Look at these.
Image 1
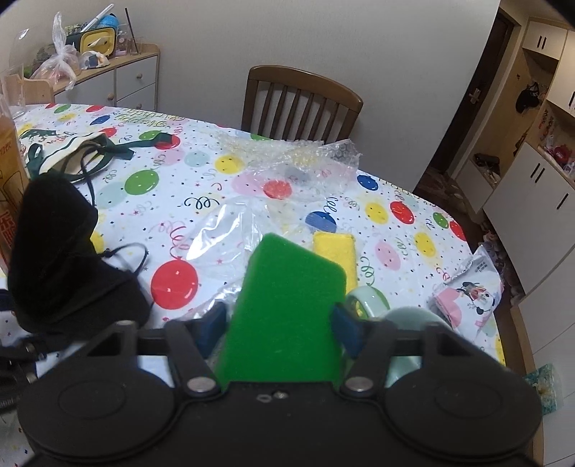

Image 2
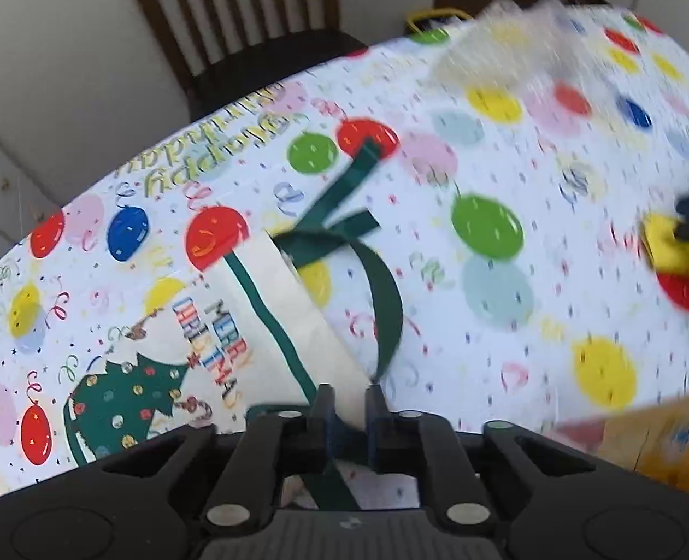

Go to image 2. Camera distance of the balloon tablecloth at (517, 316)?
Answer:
~22 centimeters.
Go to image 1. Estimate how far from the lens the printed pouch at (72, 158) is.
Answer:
~25 centimeters.
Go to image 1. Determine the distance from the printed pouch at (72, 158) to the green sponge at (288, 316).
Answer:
~34 centimeters.
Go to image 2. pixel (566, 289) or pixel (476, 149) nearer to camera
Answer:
Pixel (566, 289).
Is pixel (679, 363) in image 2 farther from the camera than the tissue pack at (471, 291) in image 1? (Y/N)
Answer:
N.
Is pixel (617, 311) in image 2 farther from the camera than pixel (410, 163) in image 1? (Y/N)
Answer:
N.
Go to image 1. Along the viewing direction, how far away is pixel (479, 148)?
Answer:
~205 centimeters.
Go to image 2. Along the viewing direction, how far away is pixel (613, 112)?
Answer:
~28 centimeters.
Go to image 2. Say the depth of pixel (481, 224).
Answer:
~24 centimeters.
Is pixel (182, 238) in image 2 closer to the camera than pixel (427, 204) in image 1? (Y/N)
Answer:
Y.
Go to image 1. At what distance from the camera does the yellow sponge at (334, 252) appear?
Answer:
~25 centimeters.
